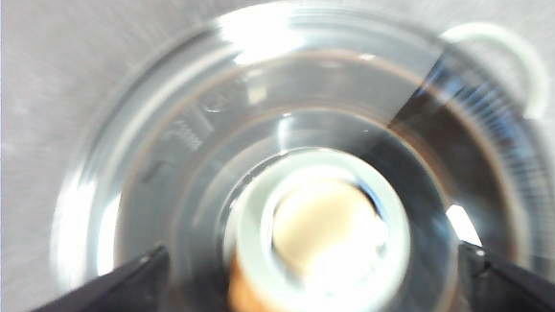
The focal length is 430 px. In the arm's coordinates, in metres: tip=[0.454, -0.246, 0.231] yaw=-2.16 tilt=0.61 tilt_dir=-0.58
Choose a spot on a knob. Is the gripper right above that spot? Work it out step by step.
Knob: at (322, 235)
Where the gripper would land: (314, 260)
Offset right in the picture ≈ 0.003 m
Offset up in the picture ≈ 0.009 m
Picture right, in the arm's axes = (cos(yaw), sin(yaw)) = (cos(-2.16), sin(-2.16)) = (-0.556, -0.831)
Picture up, in the arm's axes = (-sin(yaw), cos(yaw)) = (0.831, -0.556)
Move = offset right × picture right + offset up × picture up = 0.003 × (-0.556, -0.831) + 0.009 × (0.831, -0.556) = (0.006, -0.007) m
Goal = tip + move = (0.454, -0.246) + (0.006, -0.007) = (0.460, -0.253) m
Length of the move = √(0.006² + (-0.007)²) = 0.009 m
Lined up (within 0.02 m)? 0.009 < 0.02, so yes
